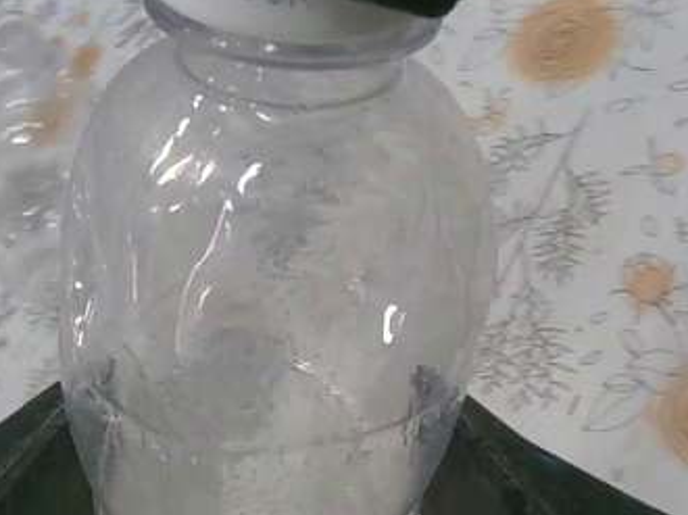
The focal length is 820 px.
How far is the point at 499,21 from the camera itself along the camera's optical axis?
382mm

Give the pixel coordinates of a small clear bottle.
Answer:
(269, 303)

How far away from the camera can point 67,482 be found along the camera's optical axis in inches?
4.25

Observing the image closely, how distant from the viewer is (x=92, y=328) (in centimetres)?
9.9

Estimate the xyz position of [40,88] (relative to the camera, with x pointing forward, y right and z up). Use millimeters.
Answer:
(519, -197, 109)

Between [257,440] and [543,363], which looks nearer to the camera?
[257,440]

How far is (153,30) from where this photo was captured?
1.612 feet

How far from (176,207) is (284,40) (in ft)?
0.073

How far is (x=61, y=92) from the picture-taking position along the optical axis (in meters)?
0.508

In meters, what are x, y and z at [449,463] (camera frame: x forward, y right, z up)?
(0.118, 0.015, -0.030)

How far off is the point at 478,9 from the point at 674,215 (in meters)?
0.140

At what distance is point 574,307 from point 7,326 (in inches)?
12.18

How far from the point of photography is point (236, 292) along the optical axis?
3.57 inches

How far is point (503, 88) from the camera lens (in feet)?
1.205

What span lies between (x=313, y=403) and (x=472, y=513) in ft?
0.088

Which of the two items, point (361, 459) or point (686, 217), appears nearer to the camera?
point (361, 459)

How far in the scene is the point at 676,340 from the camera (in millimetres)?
295

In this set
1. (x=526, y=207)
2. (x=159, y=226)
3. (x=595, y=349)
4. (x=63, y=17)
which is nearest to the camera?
(x=159, y=226)
